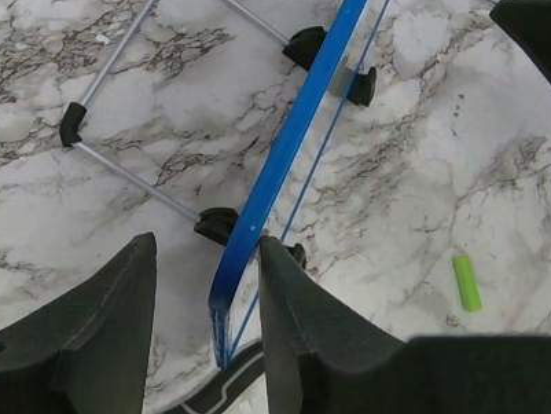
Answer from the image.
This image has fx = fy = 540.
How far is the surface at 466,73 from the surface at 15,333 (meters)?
0.457
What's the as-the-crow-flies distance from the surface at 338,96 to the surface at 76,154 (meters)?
0.195
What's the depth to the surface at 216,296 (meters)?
0.133
